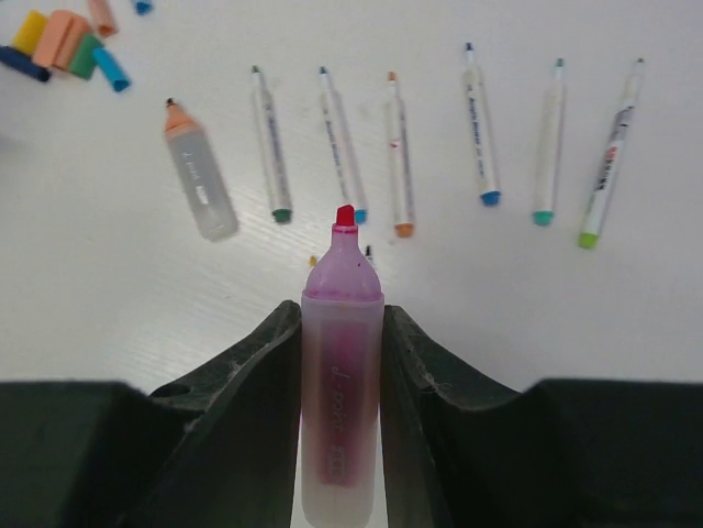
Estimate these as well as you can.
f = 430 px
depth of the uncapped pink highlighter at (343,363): 115 millimetres
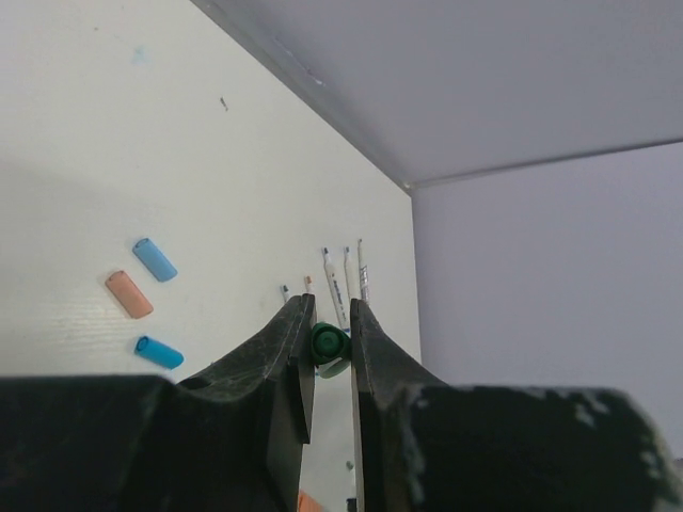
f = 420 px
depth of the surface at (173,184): 301 millimetres
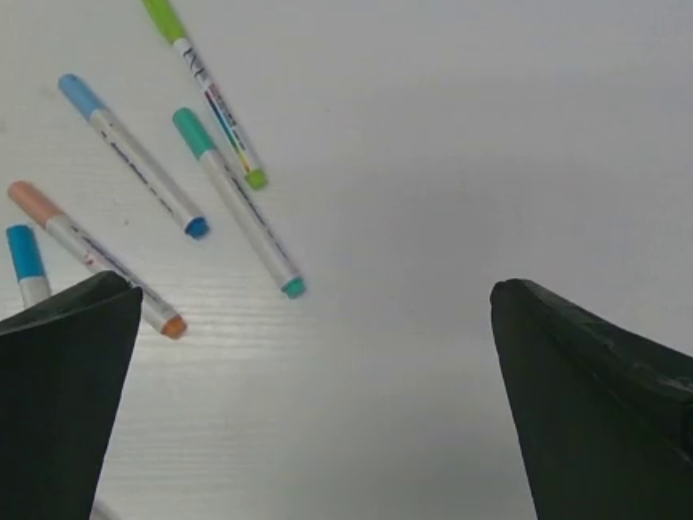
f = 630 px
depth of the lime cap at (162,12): 356 millimetres
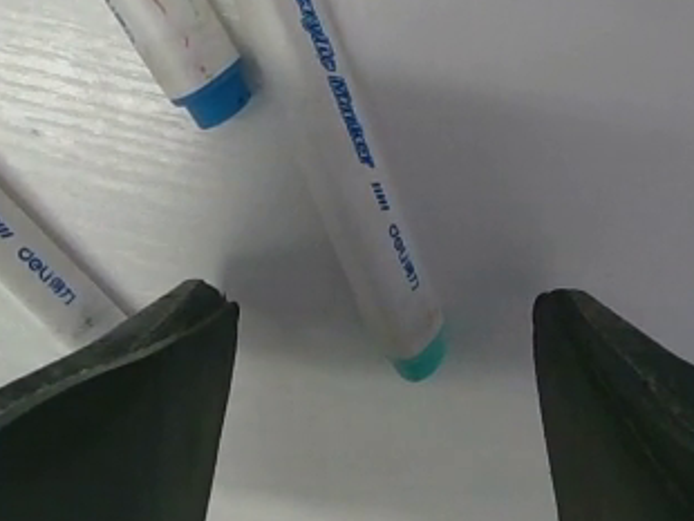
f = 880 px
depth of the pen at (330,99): 136 millimetres
